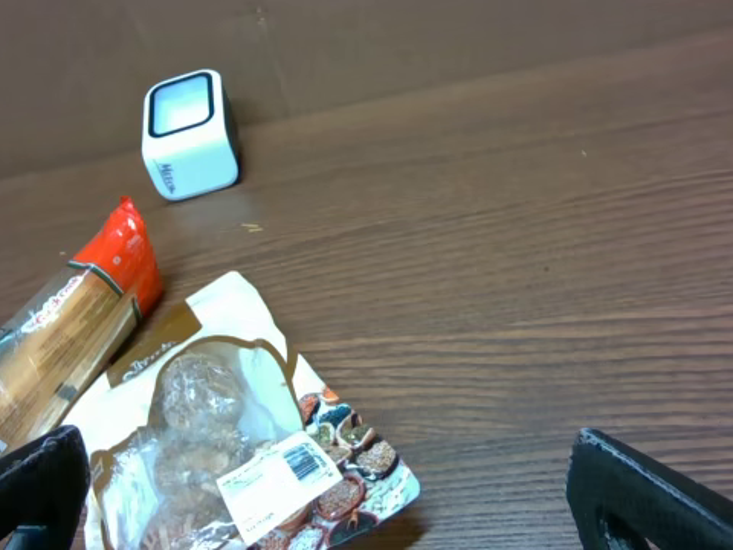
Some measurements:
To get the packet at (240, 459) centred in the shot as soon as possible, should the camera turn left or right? Left.
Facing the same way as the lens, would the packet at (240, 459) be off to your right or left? Left.
